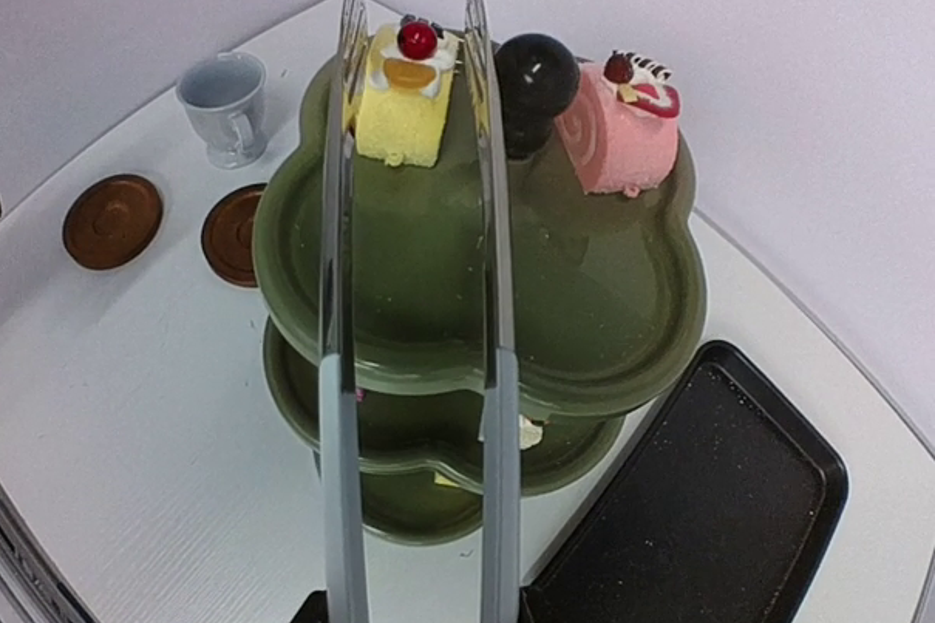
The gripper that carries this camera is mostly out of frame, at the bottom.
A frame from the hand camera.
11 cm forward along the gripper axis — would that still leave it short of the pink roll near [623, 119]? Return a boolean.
true
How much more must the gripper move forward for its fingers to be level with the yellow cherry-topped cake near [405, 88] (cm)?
Roughly 14.1 cm ahead of the tips.
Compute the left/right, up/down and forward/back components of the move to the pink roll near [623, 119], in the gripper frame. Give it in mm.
The hand-frame displacement from the fingertips to the pink roll near [623, 119] is 77 mm to the right, 84 mm up and 142 mm forward.
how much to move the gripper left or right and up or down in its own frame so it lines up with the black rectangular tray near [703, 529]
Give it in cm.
Shift 25.0 cm to the right and 24.6 cm down.
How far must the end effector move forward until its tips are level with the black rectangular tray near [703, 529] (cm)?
It's 23.5 cm.
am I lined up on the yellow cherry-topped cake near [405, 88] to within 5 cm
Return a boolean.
false
